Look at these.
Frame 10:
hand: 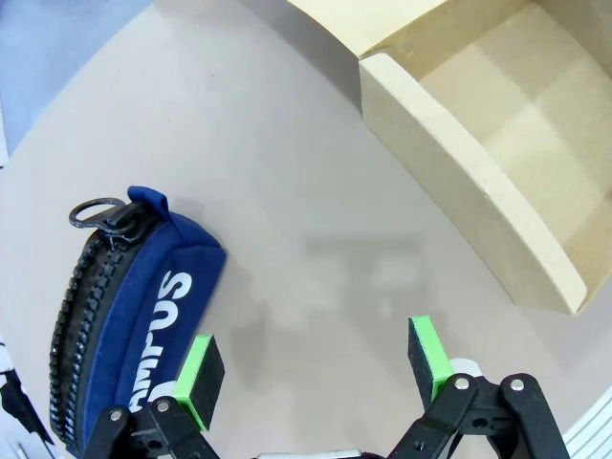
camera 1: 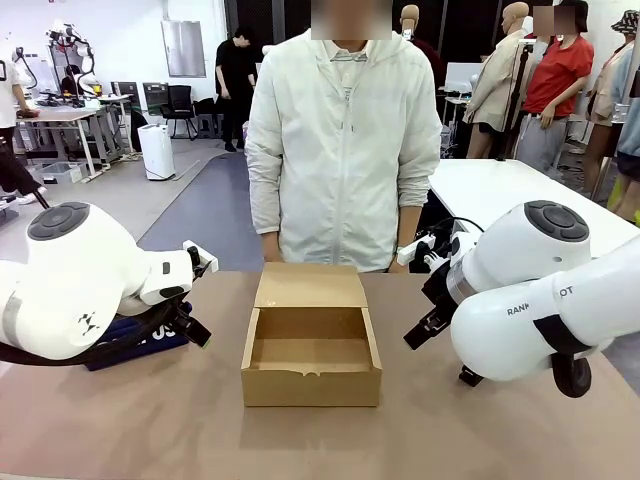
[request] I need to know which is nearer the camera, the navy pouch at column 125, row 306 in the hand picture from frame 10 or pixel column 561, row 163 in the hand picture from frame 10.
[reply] the navy pouch at column 125, row 306 in the hand picture from frame 10
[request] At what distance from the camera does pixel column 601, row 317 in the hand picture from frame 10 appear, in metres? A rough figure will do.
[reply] roughly 0.21 m
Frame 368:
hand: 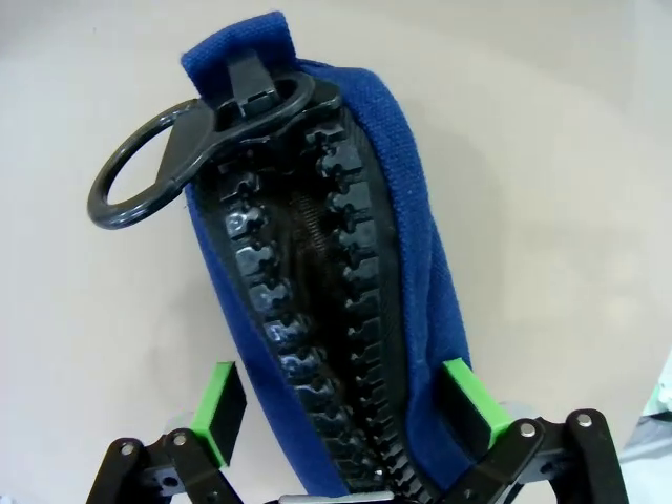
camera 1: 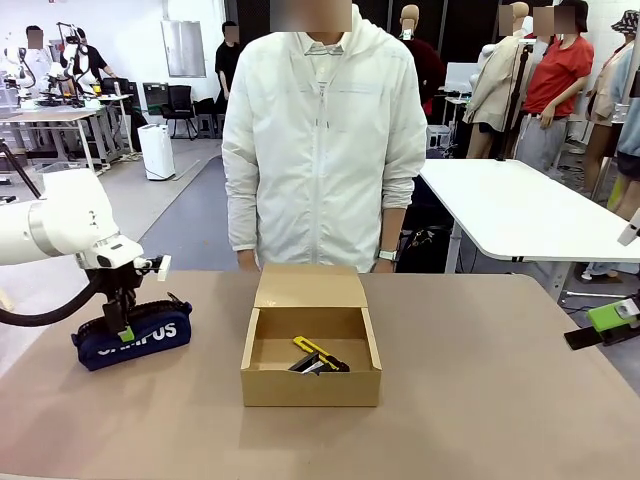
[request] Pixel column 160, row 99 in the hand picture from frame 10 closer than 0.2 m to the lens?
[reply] no
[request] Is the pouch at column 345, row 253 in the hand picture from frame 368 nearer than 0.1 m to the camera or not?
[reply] yes
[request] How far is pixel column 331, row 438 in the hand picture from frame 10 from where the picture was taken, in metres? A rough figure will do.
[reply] roughly 0.23 m
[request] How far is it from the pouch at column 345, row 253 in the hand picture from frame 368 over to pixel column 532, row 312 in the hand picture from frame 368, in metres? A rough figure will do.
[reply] roughly 0.16 m
